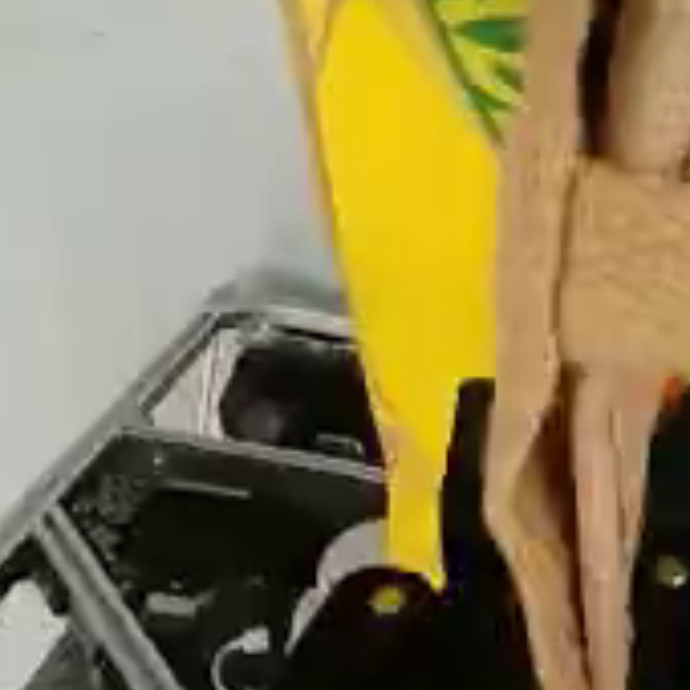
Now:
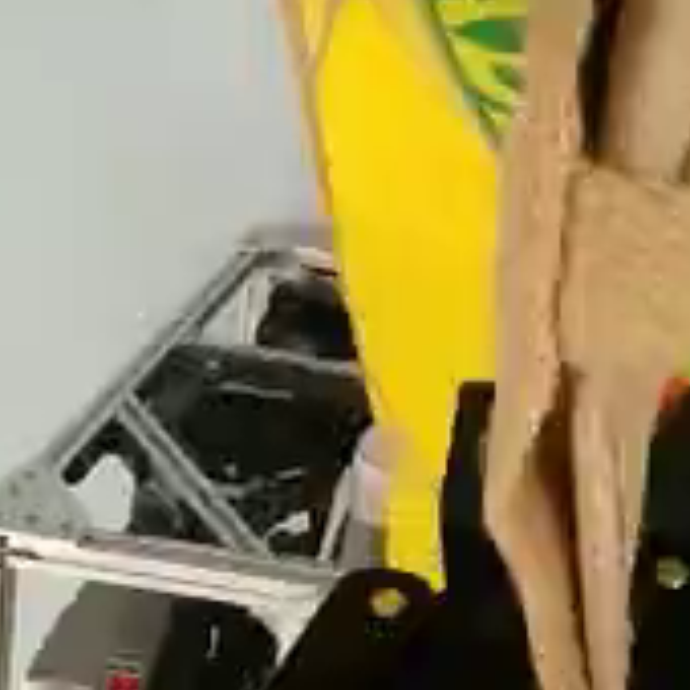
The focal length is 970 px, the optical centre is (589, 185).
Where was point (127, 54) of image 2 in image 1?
[81, 93]
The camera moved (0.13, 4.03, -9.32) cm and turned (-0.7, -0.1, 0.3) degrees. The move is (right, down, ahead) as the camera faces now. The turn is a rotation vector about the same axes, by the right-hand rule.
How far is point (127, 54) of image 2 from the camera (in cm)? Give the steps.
In image 1: (81, 93)
Lens distortion: small
Corrected for the turn = (81, 93) rotated by (0.7, 0.1, -0.3) degrees = (82, 84)
Parallax in x = 82 − 127 = -45 px
Pixels from centre = 82 − 589 = -507 px
Depth = (focal length × move right − pixels from centre × move ahead) ÷ parallax = (970 × 0.13 − (-507) × (-9.32)) ÷ (-45) = (126.1 − 4725.24) ÷ (-45) = -4599.14 ÷ (-45) = 102.2 cm
